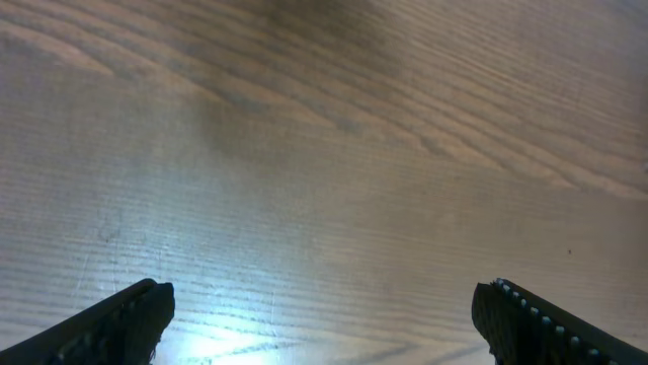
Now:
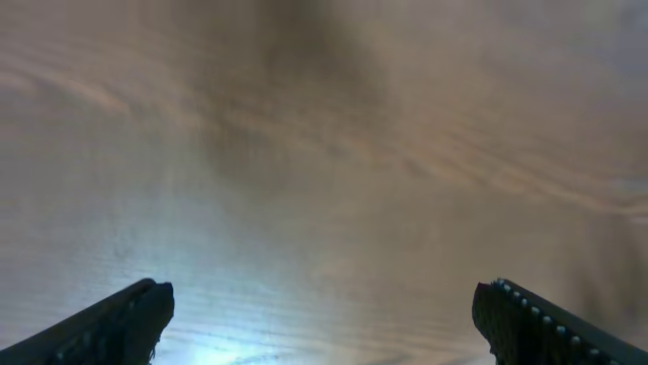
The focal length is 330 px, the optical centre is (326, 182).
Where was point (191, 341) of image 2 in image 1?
[187, 330]
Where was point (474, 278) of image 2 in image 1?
[488, 267]
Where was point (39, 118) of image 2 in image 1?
[5, 81]
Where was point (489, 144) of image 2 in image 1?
[513, 123]
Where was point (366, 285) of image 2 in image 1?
[373, 273]
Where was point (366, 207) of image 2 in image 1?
[376, 189]
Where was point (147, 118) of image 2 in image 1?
[132, 84]
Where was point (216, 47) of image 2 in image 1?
[210, 3]
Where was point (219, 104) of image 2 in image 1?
[214, 71]
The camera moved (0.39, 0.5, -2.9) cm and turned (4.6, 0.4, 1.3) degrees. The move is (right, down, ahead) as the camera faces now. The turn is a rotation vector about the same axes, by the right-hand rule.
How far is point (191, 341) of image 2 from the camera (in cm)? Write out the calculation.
In image 1: (187, 330)
Lens distortion: small
With the camera's turn undone = (187, 330) rotated by (-4.6, -0.4, -1.3) degrees = (182, 367)
Shift in y = 367 - 341 = 26 px
Pixels from centre = 367 - 182 = 185 px
Depth = (focal length * move down - pixels from centre * move ahead) / shift = (330 * 0.5 - 185 * (-2.9)) / 26 = (165 - (-536.5)) / 26 = 701.5 / 26 = 27.0 cm
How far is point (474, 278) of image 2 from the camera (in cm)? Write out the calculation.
In image 1: (488, 267)
Lens distortion: small
With the camera's turn undone = (488, 267) rotated by (-4.6, -0.4, -1.3) degrees = (491, 292)
Shift in x = 491 - 474 = 17 px
Pixels from centre = 491 - 326 = 165 px
Depth = (focal length * move right - pixels from centre * move ahead) / shift = (330 * 0.39 - 165 * (-2.9)) / 17 = (128.7 - (-478.5)) / 17 = 607.2 / 17 = 35.7 cm
